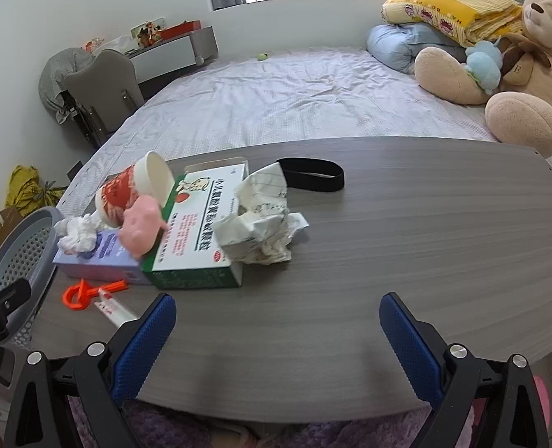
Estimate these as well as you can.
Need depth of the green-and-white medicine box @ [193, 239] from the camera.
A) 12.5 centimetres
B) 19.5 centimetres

B)

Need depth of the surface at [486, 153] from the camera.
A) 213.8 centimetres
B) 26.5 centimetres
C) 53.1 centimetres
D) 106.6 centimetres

B)

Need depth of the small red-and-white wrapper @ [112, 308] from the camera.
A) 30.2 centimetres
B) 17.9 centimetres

B)

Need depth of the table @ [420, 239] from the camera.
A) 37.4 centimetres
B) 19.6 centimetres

B)

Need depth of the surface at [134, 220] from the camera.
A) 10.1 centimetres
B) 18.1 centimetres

B)

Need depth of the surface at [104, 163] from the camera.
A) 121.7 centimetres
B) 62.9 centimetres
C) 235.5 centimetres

B)

